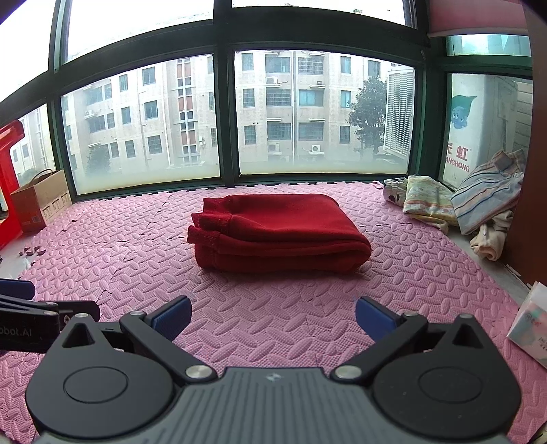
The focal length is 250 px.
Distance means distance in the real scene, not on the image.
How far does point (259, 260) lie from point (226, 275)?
0.052 meters

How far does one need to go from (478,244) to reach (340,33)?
604 millimetres

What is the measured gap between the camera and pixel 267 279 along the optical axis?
0.335 m

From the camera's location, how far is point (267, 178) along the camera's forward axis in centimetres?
72.2

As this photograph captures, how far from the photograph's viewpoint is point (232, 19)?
1.543 feet

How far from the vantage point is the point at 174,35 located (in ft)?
1.573

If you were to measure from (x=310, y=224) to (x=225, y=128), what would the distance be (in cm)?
42.0

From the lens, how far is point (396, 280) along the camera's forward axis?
1.045 feet

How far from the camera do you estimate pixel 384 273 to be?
0.335m

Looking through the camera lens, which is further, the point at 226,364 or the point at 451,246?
the point at 451,246

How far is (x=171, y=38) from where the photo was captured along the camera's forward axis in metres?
0.483

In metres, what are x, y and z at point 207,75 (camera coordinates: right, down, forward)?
(-0.180, -0.444, 0.583)

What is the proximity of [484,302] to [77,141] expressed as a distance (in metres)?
1.095

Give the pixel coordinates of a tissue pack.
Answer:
(533, 324)

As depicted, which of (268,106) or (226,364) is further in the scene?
(268,106)

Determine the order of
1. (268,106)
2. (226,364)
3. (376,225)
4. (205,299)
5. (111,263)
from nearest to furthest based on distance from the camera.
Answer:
(226,364)
(205,299)
(111,263)
(376,225)
(268,106)

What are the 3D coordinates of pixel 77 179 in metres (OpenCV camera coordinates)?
(-0.691, -0.201, 0.685)

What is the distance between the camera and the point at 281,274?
0.344 m
